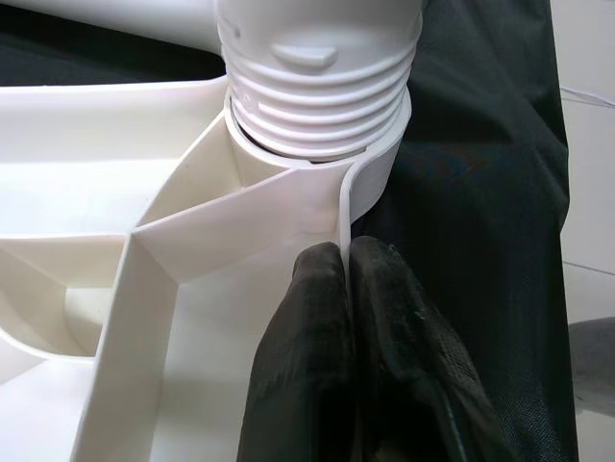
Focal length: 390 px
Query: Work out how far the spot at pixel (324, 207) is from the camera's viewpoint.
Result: about 0.133m
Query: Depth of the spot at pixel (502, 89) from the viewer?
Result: about 0.183m
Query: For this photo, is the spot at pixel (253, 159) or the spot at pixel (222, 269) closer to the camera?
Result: the spot at pixel (253, 159)
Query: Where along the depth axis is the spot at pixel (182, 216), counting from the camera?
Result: about 0.118m
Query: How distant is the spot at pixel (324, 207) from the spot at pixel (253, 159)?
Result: about 0.030m
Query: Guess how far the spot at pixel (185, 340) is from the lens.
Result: about 0.135m
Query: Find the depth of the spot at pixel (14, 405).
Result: about 0.130m
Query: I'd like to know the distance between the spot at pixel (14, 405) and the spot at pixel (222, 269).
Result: about 0.082m
